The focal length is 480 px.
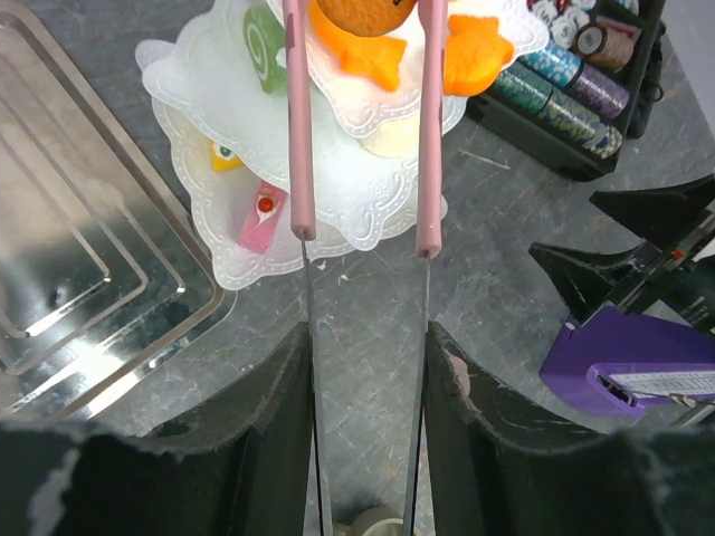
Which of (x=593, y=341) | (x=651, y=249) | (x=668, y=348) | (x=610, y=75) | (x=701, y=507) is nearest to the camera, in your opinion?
(x=701, y=507)

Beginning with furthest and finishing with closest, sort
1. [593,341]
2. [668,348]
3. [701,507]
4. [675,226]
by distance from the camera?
[593,341], [668,348], [675,226], [701,507]

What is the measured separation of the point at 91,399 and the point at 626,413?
51.9cm

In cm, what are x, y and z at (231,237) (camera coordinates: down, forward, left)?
(-2.9, 46.0, 11.8)

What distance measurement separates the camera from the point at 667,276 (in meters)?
0.327

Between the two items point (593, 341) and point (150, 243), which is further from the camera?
point (593, 341)

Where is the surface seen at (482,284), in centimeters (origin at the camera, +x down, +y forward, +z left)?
(1.8, 53.2, -13.9)

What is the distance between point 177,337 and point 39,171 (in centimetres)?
18.8

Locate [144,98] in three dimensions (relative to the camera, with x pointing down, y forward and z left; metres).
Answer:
(-0.160, 0.462, 0.201)

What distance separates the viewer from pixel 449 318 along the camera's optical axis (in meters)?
0.516

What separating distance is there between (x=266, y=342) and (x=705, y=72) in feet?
2.354

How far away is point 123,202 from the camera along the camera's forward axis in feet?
1.458

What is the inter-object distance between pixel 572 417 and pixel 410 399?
20.2cm

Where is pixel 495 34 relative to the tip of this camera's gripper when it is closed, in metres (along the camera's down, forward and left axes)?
(-0.143, 0.103, -0.070)

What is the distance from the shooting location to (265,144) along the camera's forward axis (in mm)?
350

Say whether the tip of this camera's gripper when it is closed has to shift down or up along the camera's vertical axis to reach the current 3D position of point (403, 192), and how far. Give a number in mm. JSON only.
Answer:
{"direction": "up", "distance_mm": 77}

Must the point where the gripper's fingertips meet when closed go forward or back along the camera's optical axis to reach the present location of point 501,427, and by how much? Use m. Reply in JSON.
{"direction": "back", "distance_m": 0.078}

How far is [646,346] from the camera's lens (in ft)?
1.455

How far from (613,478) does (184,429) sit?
0.192ft

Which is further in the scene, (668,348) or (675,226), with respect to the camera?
(668,348)

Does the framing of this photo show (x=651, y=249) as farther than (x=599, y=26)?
No

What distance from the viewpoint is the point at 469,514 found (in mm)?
74

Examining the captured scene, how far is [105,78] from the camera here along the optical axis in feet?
1.494

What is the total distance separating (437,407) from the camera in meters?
0.107

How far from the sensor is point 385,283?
503mm

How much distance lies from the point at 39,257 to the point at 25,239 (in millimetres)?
19

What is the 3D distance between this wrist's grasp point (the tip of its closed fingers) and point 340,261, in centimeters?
34.5
